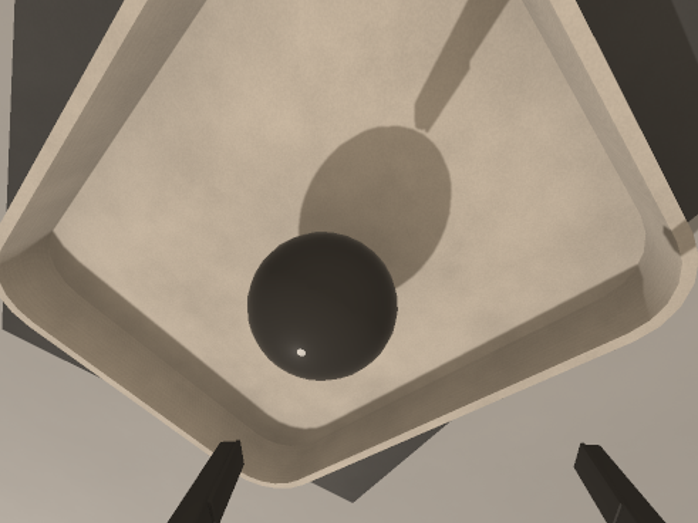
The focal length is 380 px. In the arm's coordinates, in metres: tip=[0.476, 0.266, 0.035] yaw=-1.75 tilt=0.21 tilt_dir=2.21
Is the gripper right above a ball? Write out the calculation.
Ball: pixel (321, 306)
Spot straight below the gripper: (423, 300)
Error right in the image: about -0.032 m
Error up in the image: about 0.028 m
Image right, in the arm's axes = (cos(yaw), sin(yaw)) = (cos(-1.75), sin(-1.75)) = (-0.178, -0.984)
Image up, in the arm's axes = (-sin(yaw), cos(yaw)) = (0.984, -0.178)
Move = error right * image right + error up * image up = -0.032 * (-0.178, -0.984) + 0.028 * (0.984, -0.178) = (0.033, 0.027) m
Goal = tip + move = (0.476, 0.266) + (0.033, 0.027) = (0.509, 0.293) m
Length of the move = sqrt(0.033^2 + 0.027^2) = 0.043 m
Lined up (within 0.02 m)? 0.043 >= 0.02, so no
